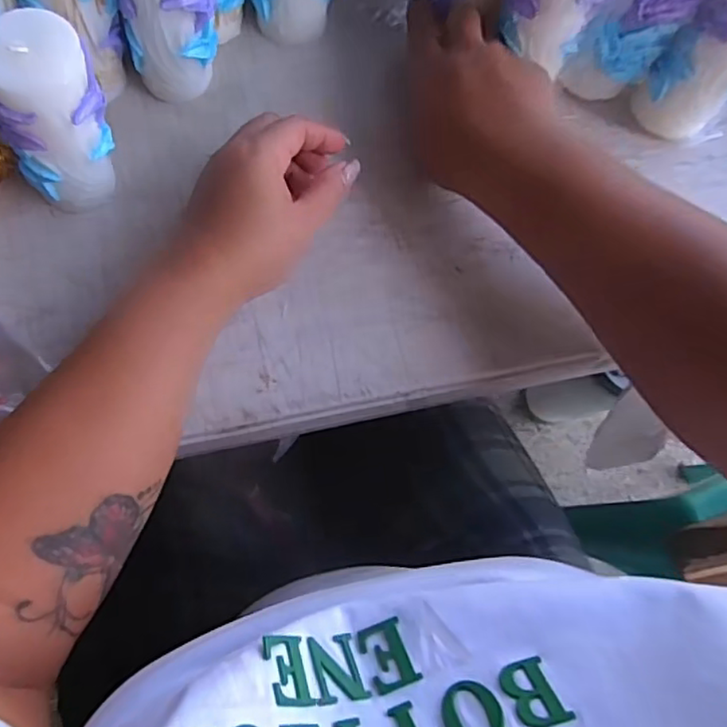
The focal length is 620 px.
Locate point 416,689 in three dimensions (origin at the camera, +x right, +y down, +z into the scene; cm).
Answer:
(1.5, 11.2, 22.8)

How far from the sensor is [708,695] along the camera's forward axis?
0.204 meters

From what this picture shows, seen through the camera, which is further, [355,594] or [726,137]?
[726,137]

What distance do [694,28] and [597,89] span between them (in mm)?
61

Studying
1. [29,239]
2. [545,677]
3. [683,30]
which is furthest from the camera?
[683,30]

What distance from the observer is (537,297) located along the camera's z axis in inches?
15.16

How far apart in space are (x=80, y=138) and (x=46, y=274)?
3.33 inches

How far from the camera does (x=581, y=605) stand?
24.1 centimetres

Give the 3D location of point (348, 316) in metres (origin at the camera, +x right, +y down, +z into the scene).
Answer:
(-0.012, -0.028, 0.362)

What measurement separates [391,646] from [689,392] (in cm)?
19.6

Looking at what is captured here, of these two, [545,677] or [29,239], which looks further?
[29,239]

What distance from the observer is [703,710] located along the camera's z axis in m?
0.201

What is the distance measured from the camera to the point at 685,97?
0.406 meters

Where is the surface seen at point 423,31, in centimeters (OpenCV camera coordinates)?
(3.4, -20.8, 39.0)

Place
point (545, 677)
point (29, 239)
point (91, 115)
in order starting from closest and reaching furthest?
point (545, 677) < point (91, 115) < point (29, 239)

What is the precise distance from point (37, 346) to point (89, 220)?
0.084 m

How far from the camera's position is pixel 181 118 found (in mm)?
377

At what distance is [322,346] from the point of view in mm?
354

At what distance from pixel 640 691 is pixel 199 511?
0.346 metres

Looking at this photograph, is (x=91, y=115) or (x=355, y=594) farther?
(x=91, y=115)

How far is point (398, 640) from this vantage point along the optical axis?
0.238 meters

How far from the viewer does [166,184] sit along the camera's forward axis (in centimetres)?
36.3

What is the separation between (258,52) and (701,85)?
269 mm
